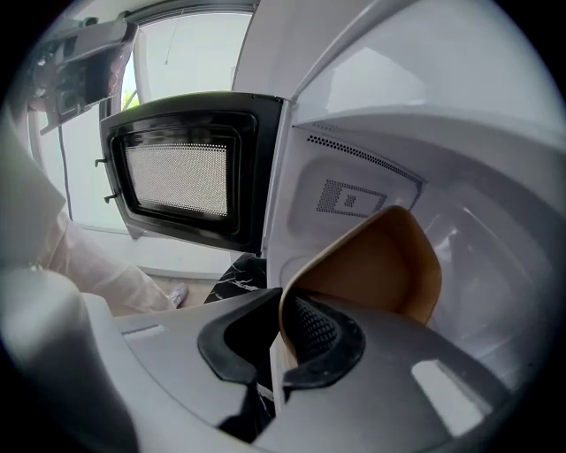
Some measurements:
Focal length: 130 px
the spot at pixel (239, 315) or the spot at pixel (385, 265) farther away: The spot at pixel (385, 265)
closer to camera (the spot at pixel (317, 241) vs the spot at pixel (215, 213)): The spot at pixel (215, 213)
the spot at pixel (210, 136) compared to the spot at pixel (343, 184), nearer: The spot at pixel (210, 136)
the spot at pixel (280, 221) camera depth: 20 centimeters
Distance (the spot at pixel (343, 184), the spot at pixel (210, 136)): 19 centimeters
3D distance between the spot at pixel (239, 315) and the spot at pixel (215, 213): 18 centimeters
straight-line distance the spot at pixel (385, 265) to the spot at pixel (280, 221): 15 centimeters
